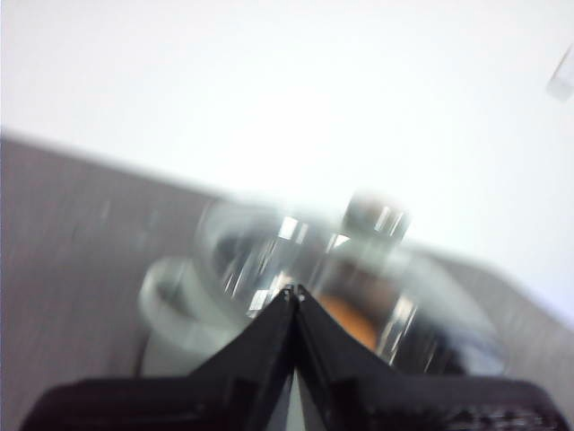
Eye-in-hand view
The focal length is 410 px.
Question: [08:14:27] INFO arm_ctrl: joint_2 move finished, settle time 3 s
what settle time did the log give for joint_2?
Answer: the log gave a settle time of 3 s.

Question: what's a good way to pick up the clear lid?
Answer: by the knob on top

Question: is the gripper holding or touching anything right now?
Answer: it doesn't look like it's holding anything, though the photo is too blurry to be sure about touching.

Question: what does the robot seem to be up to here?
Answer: it seems to be doing something with a pot and its clear lid, but it's not clear exactly what.

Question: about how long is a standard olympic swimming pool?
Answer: it's 50 meters long.

Question: is the spot @ (352, 321) left of the jaws
Yes or no?
Answer: no

Question: Up or down, and how much, to bring the fingers in line with the spot @ (352, 321) in the wrist camera picture? A rough figure will do. Write numbers in words.
Answer: one hundred thirty-one millimetres down

